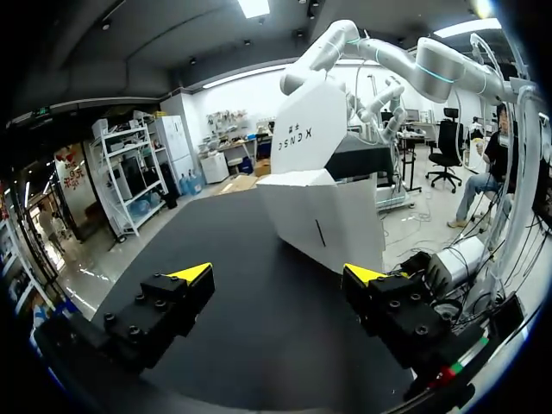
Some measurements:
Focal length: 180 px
How far back from the lens is the box @ (x=323, y=203)?
A. 13 centimeters B. 21 centimeters
-> B. 21 centimeters
Could you estimate how far the spot at (x=336, y=278) is from the camera?
A. 66 centimeters B. 30 centimeters C. 143 centimeters
-> B. 30 centimeters
Give the depth of the spot at (x=221, y=240) relative to the camera.
A. 81 centimeters B. 49 centimeters
-> B. 49 centimeters
